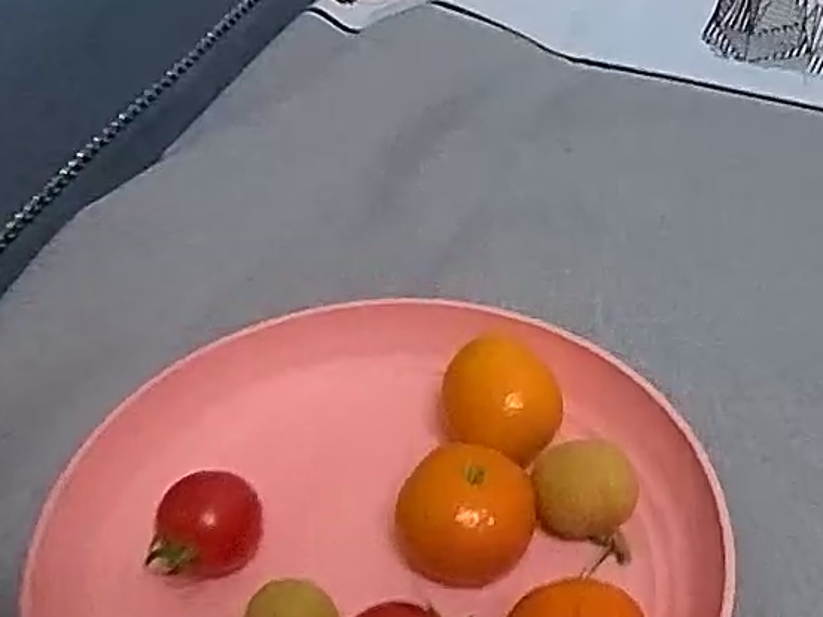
Q1. Measure how far the pink plate at column 319, row 403 and the tomato at column 212, row 518 are from each other. Use mm.
A1. 65

Q2. I need the width of the tomato at column 212, row 518. Use mm.
A2. 30

Q3. In this image, which is closer: the pink plate or the tomato at column 212, row 518?
A3. tomato

